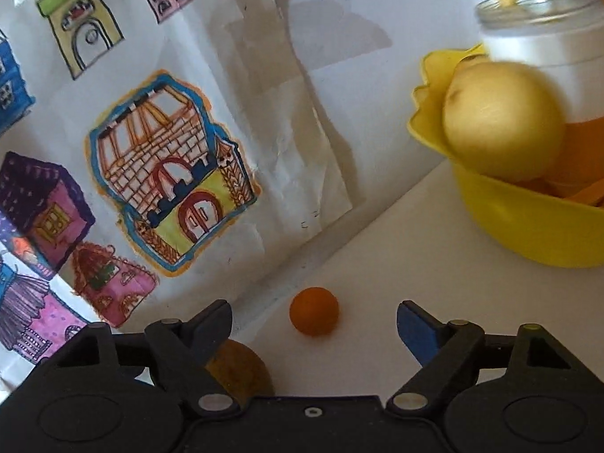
Set the gripper width for the small round orange fruit: how wide is it, in m?
Answer: 0.034
What's the distance to the small round orange fruit from the camera position, in m?
Answer: 0.213
